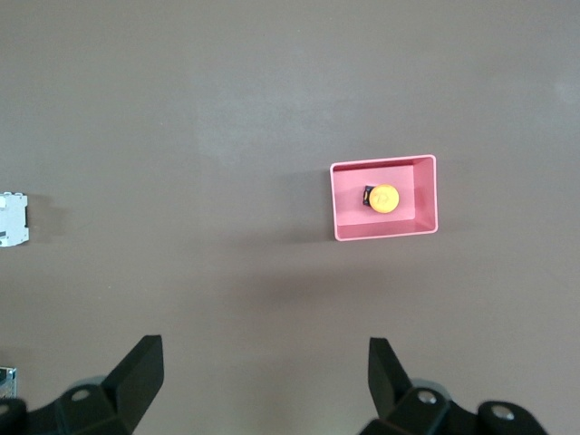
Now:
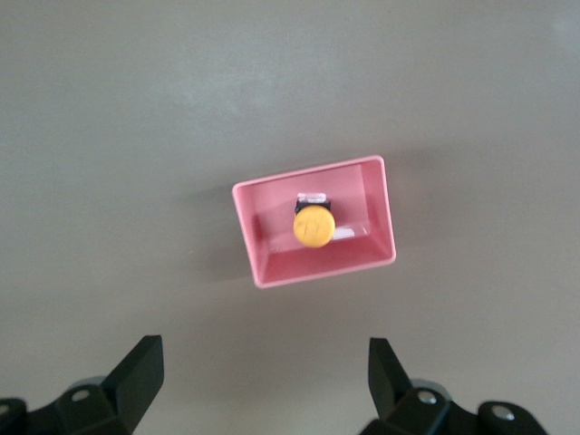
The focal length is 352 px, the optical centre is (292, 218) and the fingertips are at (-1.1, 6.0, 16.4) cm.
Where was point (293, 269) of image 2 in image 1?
[362, 231]
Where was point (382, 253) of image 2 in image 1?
[427, 227]
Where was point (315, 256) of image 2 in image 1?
[378, 224]
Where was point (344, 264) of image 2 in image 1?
[399, 231]
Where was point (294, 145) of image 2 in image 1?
[368, 147]
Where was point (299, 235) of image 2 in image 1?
[373, 203]
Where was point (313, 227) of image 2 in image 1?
[384, 198]
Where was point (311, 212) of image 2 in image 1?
[383, 187]
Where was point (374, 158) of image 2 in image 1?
[429, 156]
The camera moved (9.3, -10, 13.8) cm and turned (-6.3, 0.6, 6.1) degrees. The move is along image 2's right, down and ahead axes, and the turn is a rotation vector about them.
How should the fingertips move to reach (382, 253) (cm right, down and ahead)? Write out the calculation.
In image 1: (427, 227)
Lens distortion: small
Without the rotation = (427, 227) rotated by (6.3, -0.6, -6.1) degrees = (422, 174)
Disparity in y = 174 - 253 = -79 px
Pixels from centre = 174 - 218 = -44 px
Depth = (focal length * move down - pixels from centre * move ahead) / disparity = (352 * (-10) - (-44) * 13.8) / (-79) = (-3520 - (-607.2)) / (-79) = -2912.8 / (-79) = 36.9 cm
Right of the camera = (x - centre x) * depth / focal length = (382 - 292) * 36.9 / 352 = 9.4 cm
Down from the camera = (y - centre y) * depth / focal length = (253 - 218) * 36.9 / 352 = 3.7 cm
Offset = (right, down, depth) - fingertips = (9.4, 3.7, 36.9) - (-1.1, 6.0, 16.4) = (10.5, -2.3, 20.5) cm
Would the fingertips close on that exact spot? no
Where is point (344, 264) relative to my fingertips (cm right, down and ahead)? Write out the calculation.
In image 1: (399, 231)
Lens distortion: small
Without the rotation = (399, 231) rotated by (6.3, -0.6, -6.1) degrees = (394, 181)
Disparity in y = 181 - 264 = -83 px
Pixels from centre = 181 - 218 = -37 px
Depth = (focal length * move down - pixels from centre * move ahead) / disparity = (352 * (-10) - (-37) * 13.8) / (-83) = (-3520 - (-510.6)) / (-83) = -3009.4 / (-83) = 36.3 cm
Right of the camera = (x - centre x) * depth / focal length = (344 - 292) * 36.3 / 352 = 5.4 cm
Down from the camera = (y - centre y) * depth / focal length = (264 - 218) * 36.3 / 352 = 4.7 cm
Offset = (right, down, depth) - fingertips = (5.4, 4.7, 36.3) - (-1.1, 6.0, 16.4) = (6.5, -1.3, 19.9) cm
Would the fingertips close on that exact spot? no
